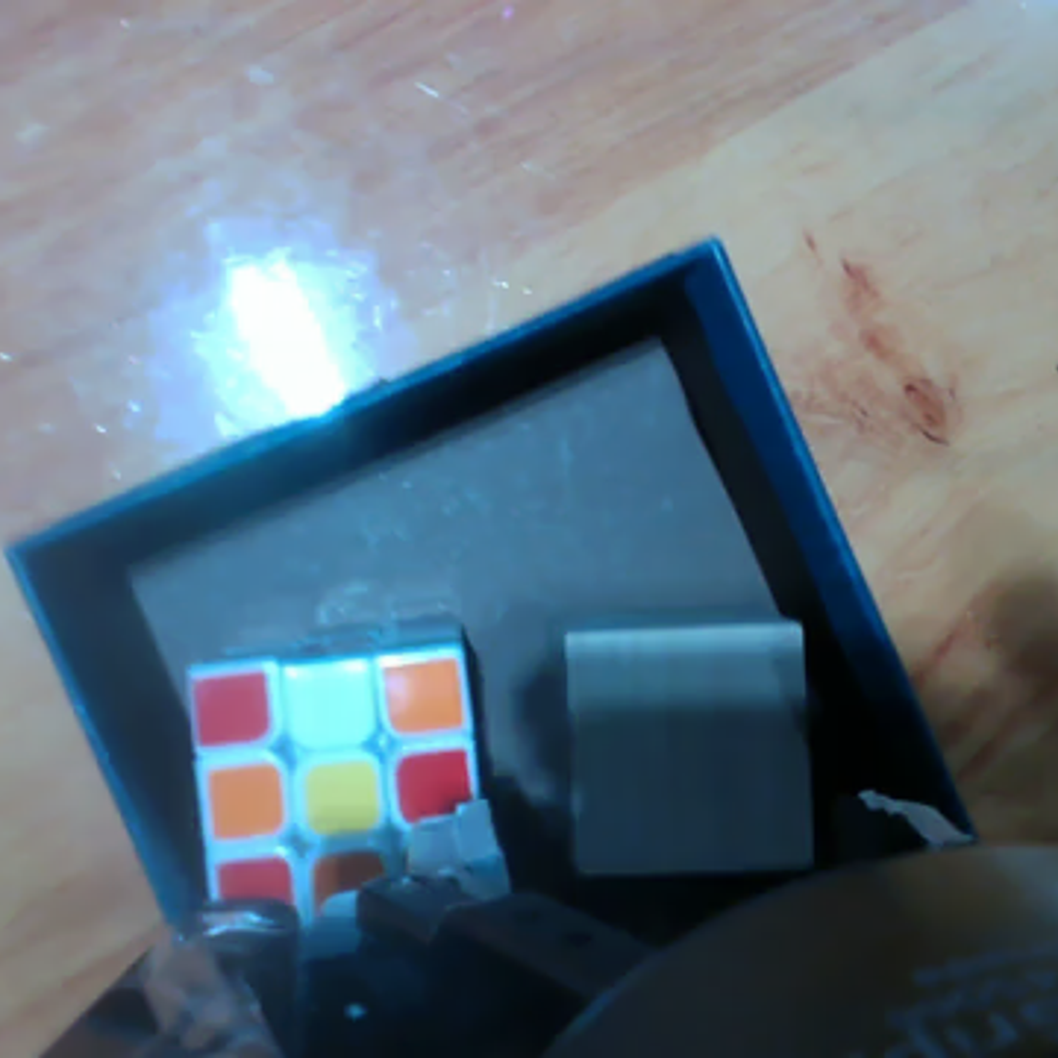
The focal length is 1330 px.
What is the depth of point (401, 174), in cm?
31.8
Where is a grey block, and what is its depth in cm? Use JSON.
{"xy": [686, 695], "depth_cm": 25.9}
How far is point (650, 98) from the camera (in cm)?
32.0
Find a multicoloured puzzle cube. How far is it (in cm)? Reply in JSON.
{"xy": [333, 736], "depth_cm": 25.1}
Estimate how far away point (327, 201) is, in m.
0.32
